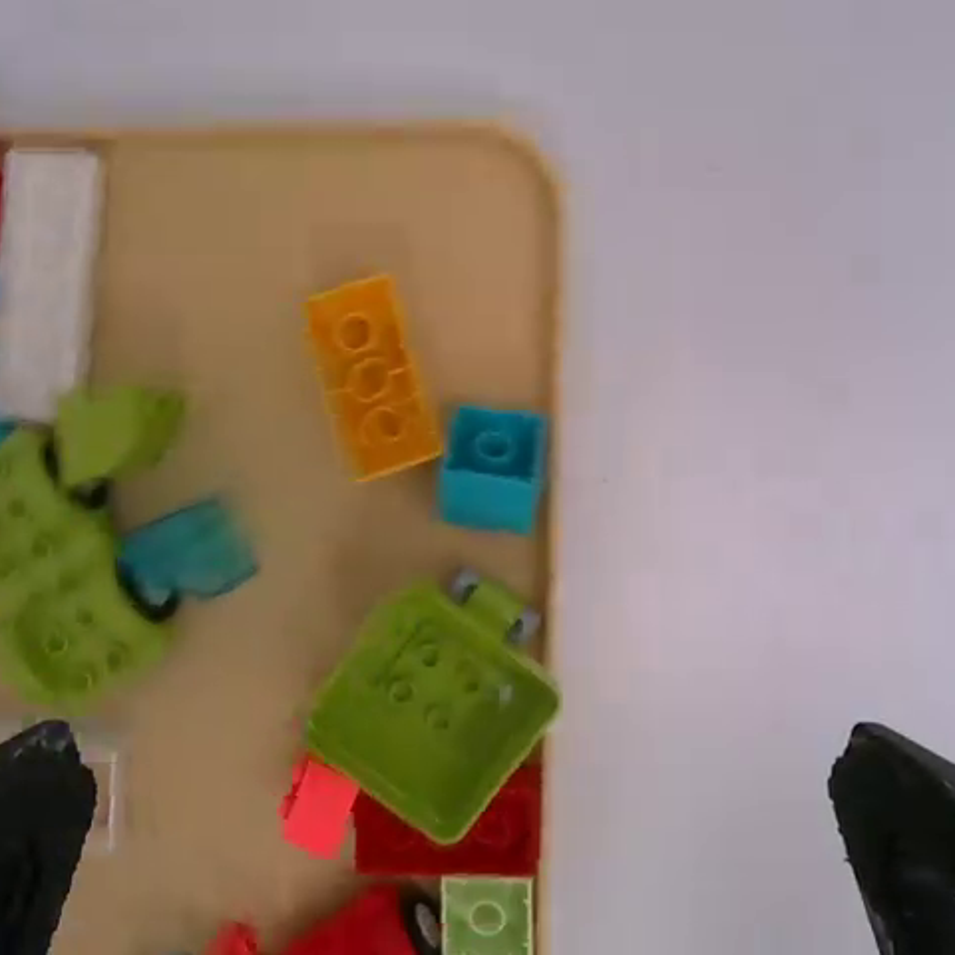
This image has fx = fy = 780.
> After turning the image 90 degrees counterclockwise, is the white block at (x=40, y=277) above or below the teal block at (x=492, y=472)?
Below
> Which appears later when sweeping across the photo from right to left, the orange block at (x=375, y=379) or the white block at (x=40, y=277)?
The white block
